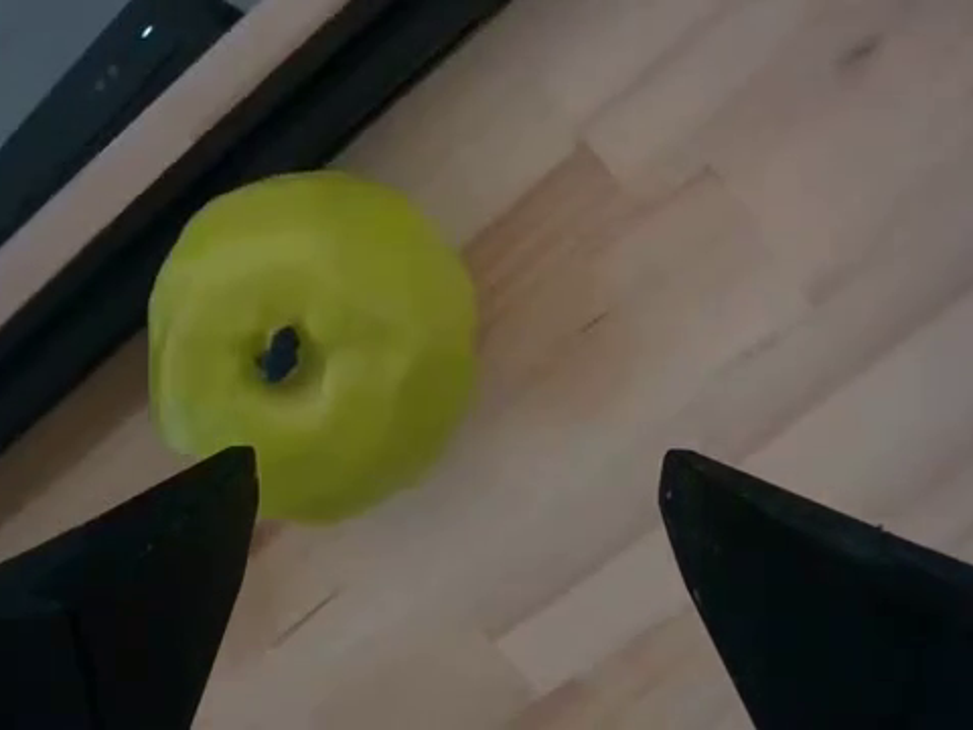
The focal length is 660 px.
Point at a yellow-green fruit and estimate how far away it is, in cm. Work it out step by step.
Position in the image: (315, 295)
Edge pixels: (312, 173), (312, 520)
Size in pixels = 520 − 173 = 347 px
Real size ≈ 6.5 cm
Depth = focal length × real size / size in pixels = 660 × 6.5 / 347 = 12.4 cm
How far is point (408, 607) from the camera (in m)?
0.183
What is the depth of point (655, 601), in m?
0.179
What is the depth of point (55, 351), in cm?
16.6
